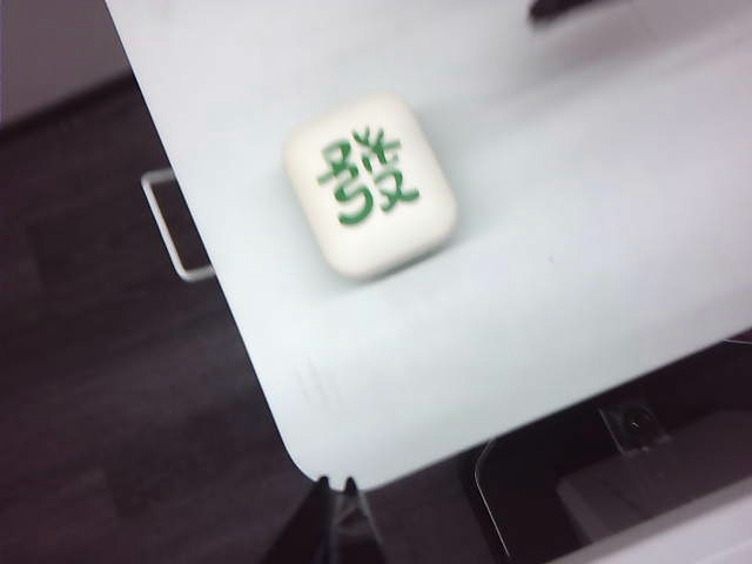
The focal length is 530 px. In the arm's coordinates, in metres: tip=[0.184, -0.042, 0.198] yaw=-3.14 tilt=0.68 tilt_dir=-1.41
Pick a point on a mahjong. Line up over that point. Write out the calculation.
Mahjong: pixel (370, 181)
Going straight down, the gripper lands at: (416, 407)
Error right in the image ≈ -0.025 m
Error up in the image ≈ 0.129 m
Image right, in the arm's axes = (cos(yaw), sin(yaw)) = (cos(-3.14), sin(-3.14)) = (-1.000, -0.002)
Image up, in the arm's axes = (-sin(yaw), cos(yaw)) = (0.002, -1.000)
Move = error right · image right + error up · image up = -0.025 · (-1.000, -0.002) + 0.129 · (0.002, -1.000) = (0.025, -0.129) m
Target = tip + move = (0.184, -0.042) + (0.025, -0.129) = (0.209, -0.171) m
Length of the move = √(0.025² + (-0.129)²) = 0.131 m
Lined up before the move (within 0.02 m)? 0.131 ≥ 0.02, so no
